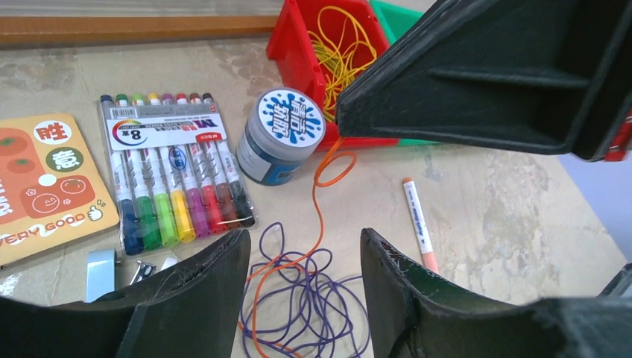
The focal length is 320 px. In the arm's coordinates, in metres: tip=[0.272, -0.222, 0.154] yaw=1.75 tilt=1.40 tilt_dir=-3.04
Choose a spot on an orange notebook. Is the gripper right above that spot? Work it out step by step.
Orange notebook: pixel (58, 206)
Where the gripper would land: (239, 296)
Offset right in the picture: about -0.135 m
Offset up in the picture: about 0.045 m
Picture right, in the arm's axes = (cos(yaw), sin(yaw)) = (cos(1.75), sin(1.75)) = (-0.178, 0.984)
Picture up, in the arm's axes = (-sin(yaw), cos(yaw)) = (-0.984, -0.178)
Move = offset right * picture right + offset up * picture up = -0.135 * (-0.178, 0.984) + 0.045 * (-0.984, -0.178) = (-0.020, -0.141) m
New position = tip + move = (0.272, -0.222) + (-0.020, -0.141) = (0.252, -0.363) m
Distance to move = sqrt((-0.020)^2 + (-0.141)^2) = 0.142 m
Lined up (within 0.02 m)? 0.142 >= 0.02, so no
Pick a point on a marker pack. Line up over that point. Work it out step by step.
Marker pack: pixel (182, 199)
Where the gripper would land: (239, 296)
Offset right in the picture: about -0.058 m
Offset up in the picture: about 0.067 m
Picture right, in the arm's axes = (cos(yaw), sin(yaw)) = (cos(1.75), sin(1.75)) = (-0.178, 0.984)
Picture up, in the arm's axes = (-sin(yaw), cos(yaw)) = (-0.984, -0.178)
Move = offset right * picture right + offset up * picture up = -0.058 * (-0.178, 0.984) + 0.067 * (-0.984, -0.178) = (-0.056, -0.069) m
New position = tip + move = (0.272, -0.222) + (-0.056, -0.069) = (0.216, -0.291) m
Distance to move = sqrt((-0.056)^2 + (-0.069)^2) = 0.089 m
Lined up before moving (within 0.02 m)? 0.089 >= 0.02, so no
